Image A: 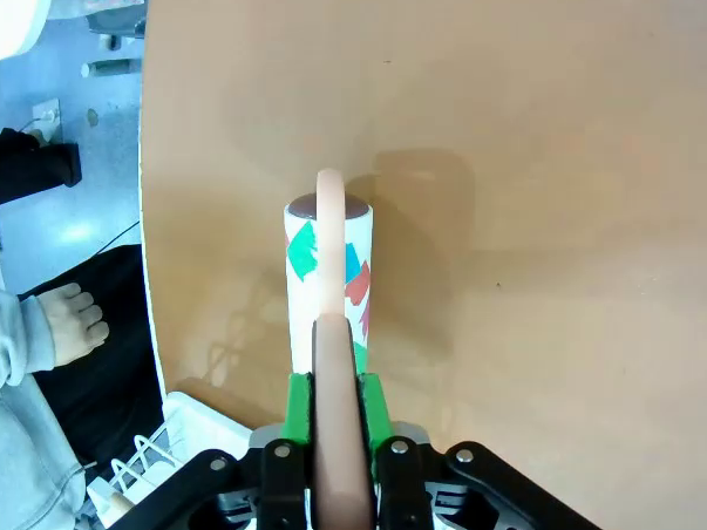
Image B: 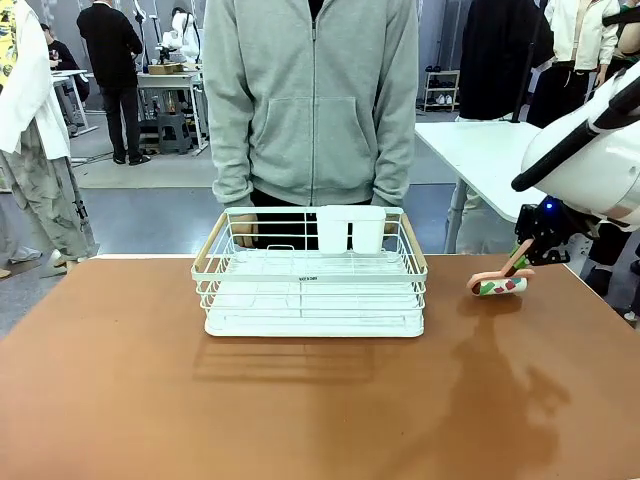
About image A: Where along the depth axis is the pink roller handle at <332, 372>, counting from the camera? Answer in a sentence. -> The estimated depth of the pink roller handle at <332, 372> from the camera is 13.2 centimetres.
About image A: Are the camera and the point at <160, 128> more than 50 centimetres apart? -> nope
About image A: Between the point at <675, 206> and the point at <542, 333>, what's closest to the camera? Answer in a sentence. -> Depth-wise, of the point at <675, 206> and the point at <542, 333>, the nearer is the point at <675, 206>.
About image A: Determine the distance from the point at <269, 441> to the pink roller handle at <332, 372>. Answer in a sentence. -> The Euclidean distance from the point at <269, 441> to the pink roller handle at <332, 372> measures 3.2 centimetres.
